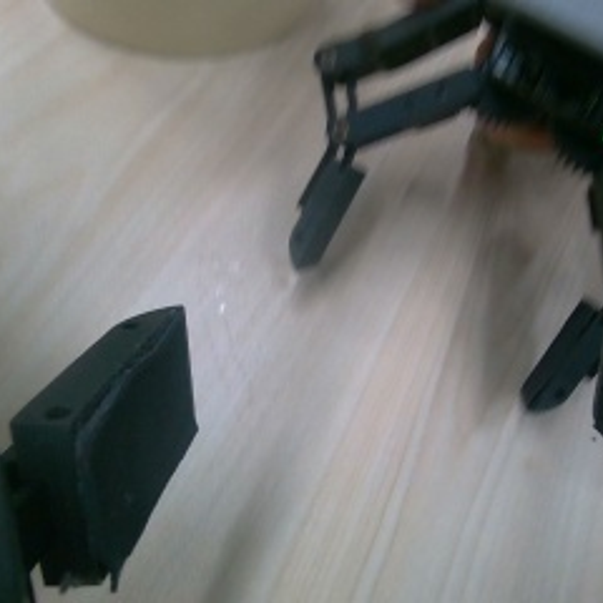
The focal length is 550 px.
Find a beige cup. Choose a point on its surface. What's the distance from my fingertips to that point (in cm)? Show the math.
Where the fingertips would meet: pixel (388, 338), depth ≈ 11.4 cm
Beige cup: pixel (187, 28), depth ≈ 22.7 cm
Ahead = object depth - fingertip depth = 22.7 - 11.4 = 11.3 cm
Right of the fingertips ≈ -7.4 cm
Down from the fingertips ≈ -12.2 cm
Total distance = sqrt(ahead^2 + right^2 + down^2) = sqrt(11.3^2 + (-7.4)^2 + (-12.2)^2) = 18.2 cm
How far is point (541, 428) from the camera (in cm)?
18.9
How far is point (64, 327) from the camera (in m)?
0.175
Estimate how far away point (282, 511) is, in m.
0.162
